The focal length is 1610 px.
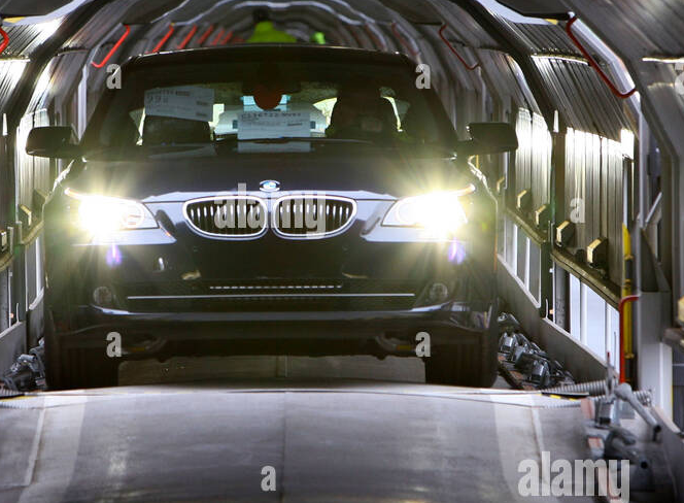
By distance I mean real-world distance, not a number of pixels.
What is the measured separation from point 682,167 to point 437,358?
9.61 ft

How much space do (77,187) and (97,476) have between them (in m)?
1.34

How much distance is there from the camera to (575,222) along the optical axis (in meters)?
14.5

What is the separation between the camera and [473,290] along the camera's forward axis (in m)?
7.42

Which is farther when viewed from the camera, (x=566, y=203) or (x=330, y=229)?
(x=566, y=203)

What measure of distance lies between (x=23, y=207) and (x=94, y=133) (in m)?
9.30

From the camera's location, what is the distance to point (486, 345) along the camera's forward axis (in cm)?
777

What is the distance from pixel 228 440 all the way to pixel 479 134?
1904mm

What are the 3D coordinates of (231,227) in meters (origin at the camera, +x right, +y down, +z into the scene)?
(-0.50, -0.11, 7.21)

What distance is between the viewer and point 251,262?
7.21 meters

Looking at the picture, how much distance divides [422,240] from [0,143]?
8.86m

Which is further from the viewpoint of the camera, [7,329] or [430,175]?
[7,329]

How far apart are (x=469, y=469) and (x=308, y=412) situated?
38.0 inches

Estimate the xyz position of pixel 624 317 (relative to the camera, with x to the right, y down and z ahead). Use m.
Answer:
(1.93, 0.45, 11.06)

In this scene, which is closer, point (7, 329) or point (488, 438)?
point (488, 438)

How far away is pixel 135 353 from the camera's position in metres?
7.33

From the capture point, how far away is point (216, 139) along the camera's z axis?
8084 mm

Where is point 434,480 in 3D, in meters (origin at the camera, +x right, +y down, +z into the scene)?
(0.39, 0.96, 6.77)

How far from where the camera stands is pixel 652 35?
883cm

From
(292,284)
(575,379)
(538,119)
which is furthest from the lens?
(538,119)

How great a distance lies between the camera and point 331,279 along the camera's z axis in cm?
723

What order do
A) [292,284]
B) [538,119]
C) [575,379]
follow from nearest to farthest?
1. [292,284]
2. [575,379]
3. [538,119]

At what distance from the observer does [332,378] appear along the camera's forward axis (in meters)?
9.07
